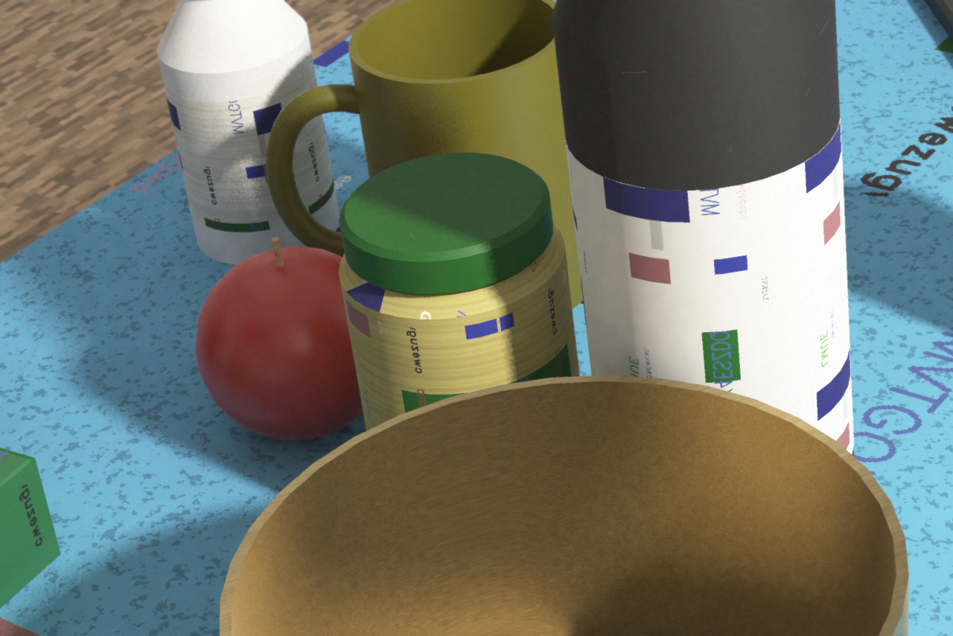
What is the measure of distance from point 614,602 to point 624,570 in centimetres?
1.2

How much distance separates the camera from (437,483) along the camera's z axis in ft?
2.15

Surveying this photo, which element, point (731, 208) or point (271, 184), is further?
point (271, 184)

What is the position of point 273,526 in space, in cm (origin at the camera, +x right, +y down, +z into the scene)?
(-5.3, 5.4, 61.3)

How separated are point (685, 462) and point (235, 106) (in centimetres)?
29.5

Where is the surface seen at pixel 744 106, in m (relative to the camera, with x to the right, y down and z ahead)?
(0.069, -0.055, 0.605)

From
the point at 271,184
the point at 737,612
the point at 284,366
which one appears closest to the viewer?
the point at 737,612

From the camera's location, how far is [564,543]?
0.68 m

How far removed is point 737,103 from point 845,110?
36.9 cm

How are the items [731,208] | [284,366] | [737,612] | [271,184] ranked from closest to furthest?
[731,208]
[737,612]
[284,366]
[271,184]

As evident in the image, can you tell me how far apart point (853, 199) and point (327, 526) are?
0.34 meters

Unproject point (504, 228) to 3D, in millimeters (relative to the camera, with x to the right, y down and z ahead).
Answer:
(8, -26, 685)

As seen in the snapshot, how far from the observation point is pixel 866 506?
595 millimetres

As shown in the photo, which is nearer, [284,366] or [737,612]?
[737,612]

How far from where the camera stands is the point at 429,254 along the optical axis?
67.9 centimetres

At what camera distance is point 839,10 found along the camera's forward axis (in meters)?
1.04

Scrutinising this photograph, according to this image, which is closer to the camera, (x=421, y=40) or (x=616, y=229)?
(x=616, y=229)

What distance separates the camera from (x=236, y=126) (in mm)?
880

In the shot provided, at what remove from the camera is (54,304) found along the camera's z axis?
905mm

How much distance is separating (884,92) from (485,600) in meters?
0.38

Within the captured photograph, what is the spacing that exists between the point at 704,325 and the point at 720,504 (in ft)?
0.17

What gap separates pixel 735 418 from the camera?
63.3 centimetres

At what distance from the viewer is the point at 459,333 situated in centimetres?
68.8
